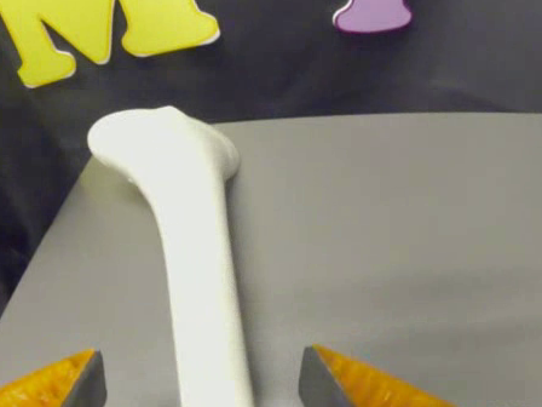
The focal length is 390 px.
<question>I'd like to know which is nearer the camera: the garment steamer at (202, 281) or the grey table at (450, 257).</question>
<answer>the garment steamer</answer>
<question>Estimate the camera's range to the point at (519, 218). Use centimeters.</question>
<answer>24.8 centimetres</answer>
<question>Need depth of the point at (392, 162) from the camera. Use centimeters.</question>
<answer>31.5 centimetres</answer>
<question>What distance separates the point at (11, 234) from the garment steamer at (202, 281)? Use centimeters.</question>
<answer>19.3 centimetres</answer>
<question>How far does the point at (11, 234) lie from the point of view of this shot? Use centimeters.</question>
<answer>26.3 centimetres</answer>
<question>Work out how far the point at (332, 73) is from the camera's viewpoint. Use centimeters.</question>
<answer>68.4 centimetres</answer>
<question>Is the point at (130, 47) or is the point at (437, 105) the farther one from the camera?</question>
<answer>the point at (437, 105)</answer>
